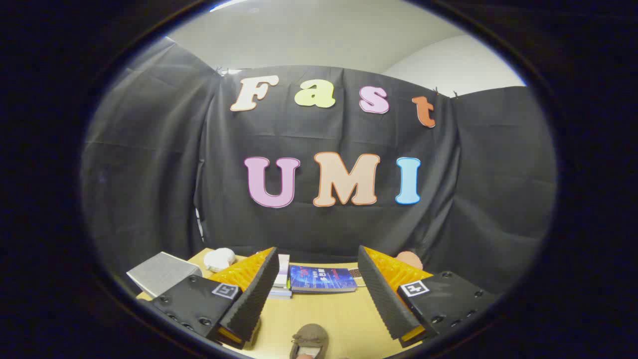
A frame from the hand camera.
**The surface at <281, 270> vs the surface at <269, 120>: is the first one farther from the camera?**
No

**Where along the depth axis is the surface at <368, 243>, counting from the camera? (Unit: centimetres)**
86.1

**Can you tell if the surface at <309, 259> is more than 110 cm away from the camera?**
No

